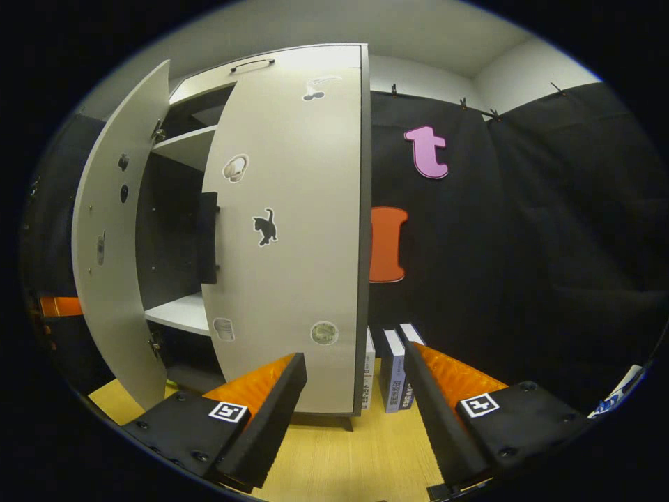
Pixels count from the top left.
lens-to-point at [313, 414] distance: 33 centimeters
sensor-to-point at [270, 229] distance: 31 centimeters
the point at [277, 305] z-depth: 31 centimeters
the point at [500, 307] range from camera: 73 centimeters
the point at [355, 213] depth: 31 centimeters
